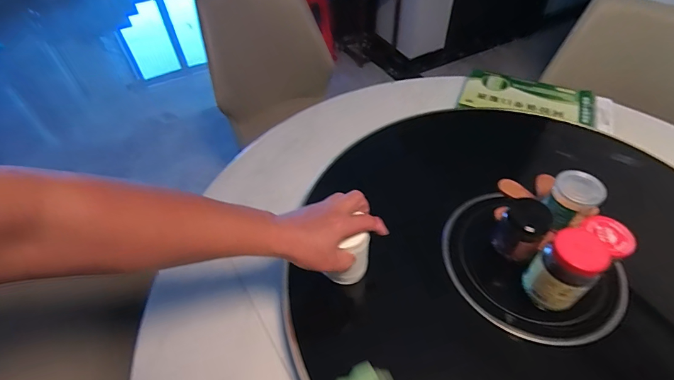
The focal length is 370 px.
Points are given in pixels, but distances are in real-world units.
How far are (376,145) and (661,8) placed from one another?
104.9 centimetres

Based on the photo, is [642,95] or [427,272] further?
[642,95]

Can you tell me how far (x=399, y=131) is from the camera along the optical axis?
0.855 meters

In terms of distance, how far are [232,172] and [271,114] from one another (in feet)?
3.073

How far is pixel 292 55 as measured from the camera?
1671 mm

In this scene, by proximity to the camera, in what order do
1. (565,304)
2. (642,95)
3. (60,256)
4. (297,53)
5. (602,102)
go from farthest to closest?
1. (297,53)
2. (642,95)
3. (602,102)
4. (565,304)
5. (60,256)

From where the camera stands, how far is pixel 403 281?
2.369ft

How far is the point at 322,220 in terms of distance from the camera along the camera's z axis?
0.466 m

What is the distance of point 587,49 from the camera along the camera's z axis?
126.9cm

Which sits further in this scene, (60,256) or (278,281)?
(278,281)

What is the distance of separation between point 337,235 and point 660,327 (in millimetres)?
1964

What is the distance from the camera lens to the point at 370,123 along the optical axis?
873 millimetres

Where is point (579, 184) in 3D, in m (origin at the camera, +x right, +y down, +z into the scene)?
(0.385, -0.008, 0.587)

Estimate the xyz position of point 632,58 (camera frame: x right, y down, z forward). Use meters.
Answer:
(0.971, -0.431, 1.216)

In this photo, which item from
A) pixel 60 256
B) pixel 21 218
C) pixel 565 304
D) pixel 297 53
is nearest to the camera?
pixel 21 218

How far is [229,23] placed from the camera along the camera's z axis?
5.189ft

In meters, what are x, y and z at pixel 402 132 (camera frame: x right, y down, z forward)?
(0.153, -0.134, 0.858)

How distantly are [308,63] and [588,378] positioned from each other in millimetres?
1953

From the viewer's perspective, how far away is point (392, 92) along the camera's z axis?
1010 mm

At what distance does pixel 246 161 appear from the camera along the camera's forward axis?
0.831 metres

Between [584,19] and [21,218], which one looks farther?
[584,19]

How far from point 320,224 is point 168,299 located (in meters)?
0.357

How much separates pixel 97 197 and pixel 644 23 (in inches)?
60.39
